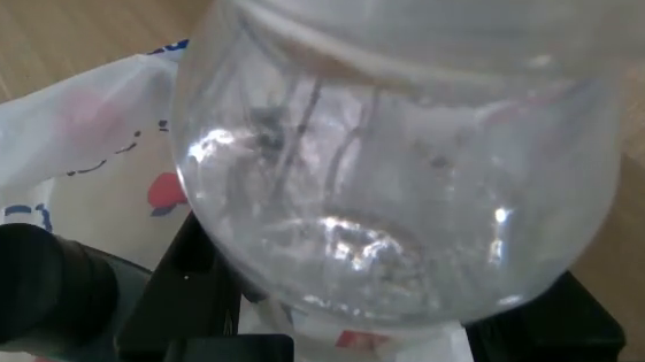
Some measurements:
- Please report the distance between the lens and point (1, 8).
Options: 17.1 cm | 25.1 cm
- 25.1 cm
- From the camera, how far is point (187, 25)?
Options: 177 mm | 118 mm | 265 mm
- 265 mm
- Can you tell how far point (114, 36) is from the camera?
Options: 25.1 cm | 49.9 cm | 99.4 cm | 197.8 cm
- 25.1 cm
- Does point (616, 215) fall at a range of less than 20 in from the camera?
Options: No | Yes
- Yes
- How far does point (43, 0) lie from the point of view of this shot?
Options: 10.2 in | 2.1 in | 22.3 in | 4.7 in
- 10.2 in
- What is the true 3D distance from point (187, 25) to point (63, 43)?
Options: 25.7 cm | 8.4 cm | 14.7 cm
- 8.4 cm
